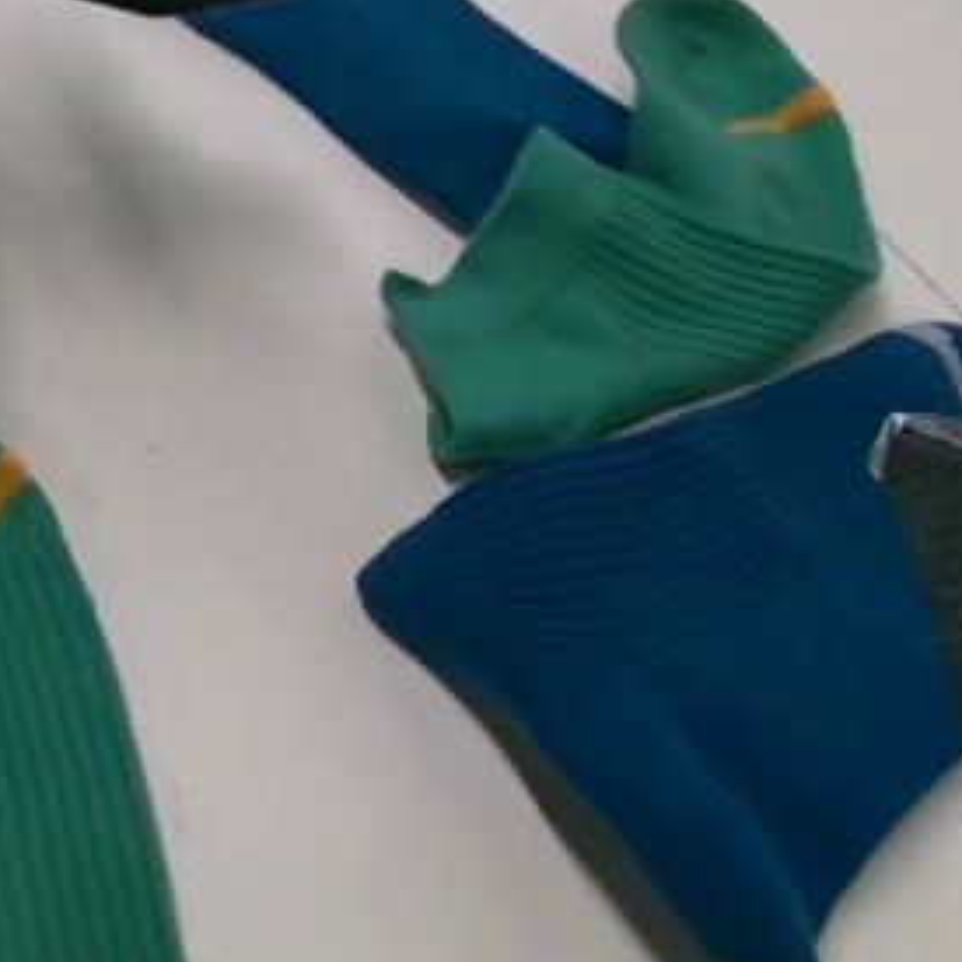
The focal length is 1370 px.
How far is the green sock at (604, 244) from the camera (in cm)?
30.4
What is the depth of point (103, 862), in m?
0.20
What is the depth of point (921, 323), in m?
0.31
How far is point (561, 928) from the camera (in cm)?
20.5
